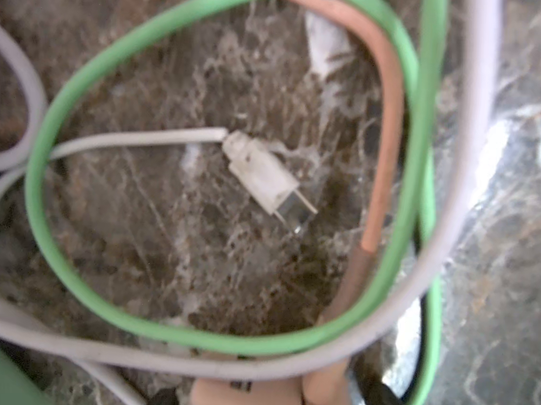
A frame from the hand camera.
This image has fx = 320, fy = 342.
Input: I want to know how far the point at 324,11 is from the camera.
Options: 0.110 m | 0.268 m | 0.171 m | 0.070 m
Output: 0.070 m
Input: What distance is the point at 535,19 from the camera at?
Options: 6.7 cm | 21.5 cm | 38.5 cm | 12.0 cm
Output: 6.7 cm
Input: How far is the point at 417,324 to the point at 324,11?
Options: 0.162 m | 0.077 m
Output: 0.077 m
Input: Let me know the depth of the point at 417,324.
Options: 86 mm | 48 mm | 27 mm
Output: 86 mm
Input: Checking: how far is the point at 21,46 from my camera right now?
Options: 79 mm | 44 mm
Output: 79 mm
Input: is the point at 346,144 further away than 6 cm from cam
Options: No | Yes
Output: Yes
